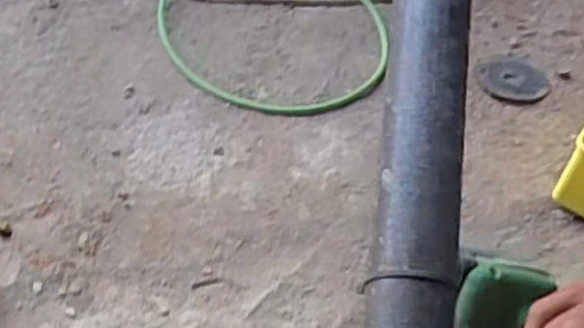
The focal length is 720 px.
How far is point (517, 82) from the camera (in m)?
0.771
